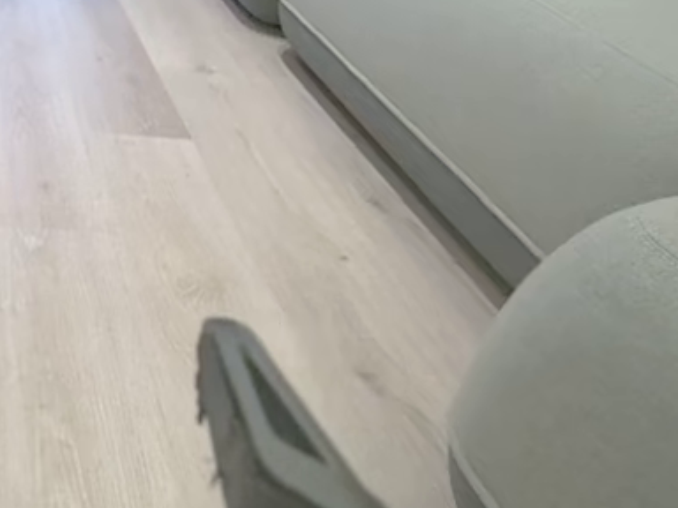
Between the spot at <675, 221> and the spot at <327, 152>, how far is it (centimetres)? 87.3
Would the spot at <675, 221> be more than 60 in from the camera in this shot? no
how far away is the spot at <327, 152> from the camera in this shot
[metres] 1.486
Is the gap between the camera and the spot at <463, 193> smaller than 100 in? yes
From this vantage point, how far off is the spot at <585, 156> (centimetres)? 102.9
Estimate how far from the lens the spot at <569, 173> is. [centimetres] 104.2
